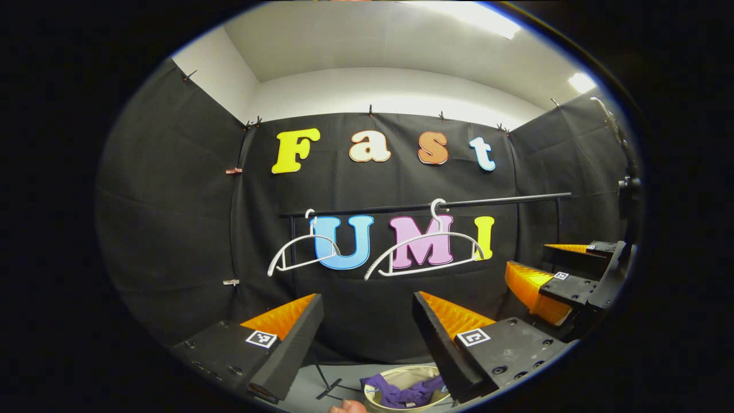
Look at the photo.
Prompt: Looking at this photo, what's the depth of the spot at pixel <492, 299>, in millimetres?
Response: 878

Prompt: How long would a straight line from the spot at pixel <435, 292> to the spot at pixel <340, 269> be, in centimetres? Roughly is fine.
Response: 54

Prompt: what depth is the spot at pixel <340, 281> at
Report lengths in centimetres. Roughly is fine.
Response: 86

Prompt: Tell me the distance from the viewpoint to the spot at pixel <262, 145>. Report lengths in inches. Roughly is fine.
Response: 38

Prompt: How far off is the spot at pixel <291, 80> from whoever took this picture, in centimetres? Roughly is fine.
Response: 125

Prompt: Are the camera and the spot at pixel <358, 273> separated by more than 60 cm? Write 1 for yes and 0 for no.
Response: 1

